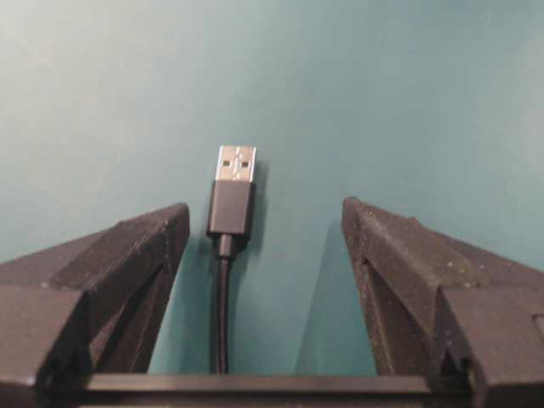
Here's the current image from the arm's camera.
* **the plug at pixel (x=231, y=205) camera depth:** 0.149 m.
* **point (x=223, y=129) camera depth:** 0.170 m.
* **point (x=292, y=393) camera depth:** 0.074 m.
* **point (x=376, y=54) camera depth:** 0.180 m.
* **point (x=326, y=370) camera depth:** 0.147 m.
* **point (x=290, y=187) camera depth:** 0.165 m.
